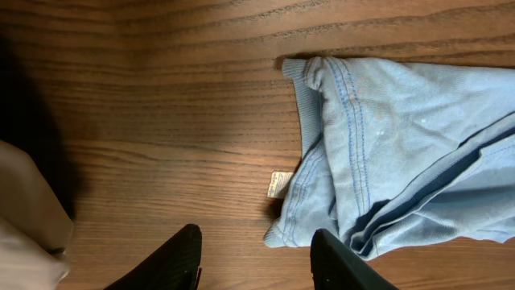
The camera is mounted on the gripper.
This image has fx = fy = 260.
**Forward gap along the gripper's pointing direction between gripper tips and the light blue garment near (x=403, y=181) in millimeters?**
111 millimeters

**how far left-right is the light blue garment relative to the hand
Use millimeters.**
Right by 122 millimeters

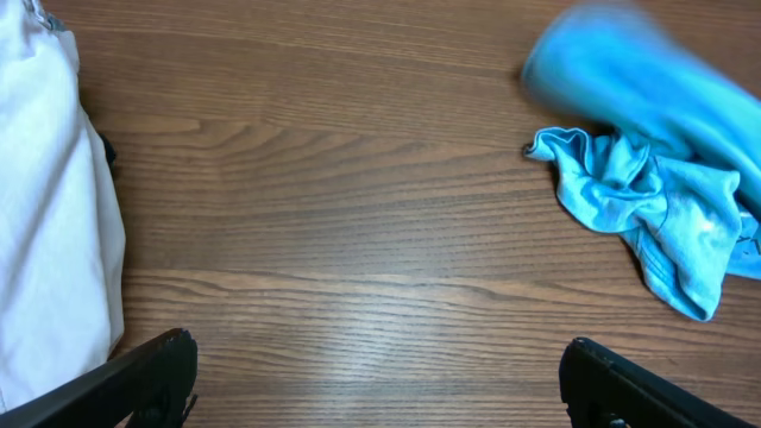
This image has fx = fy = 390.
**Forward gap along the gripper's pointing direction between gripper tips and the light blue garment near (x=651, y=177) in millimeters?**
239 millimeters

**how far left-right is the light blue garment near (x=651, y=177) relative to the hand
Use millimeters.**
Right by 231 millimeters

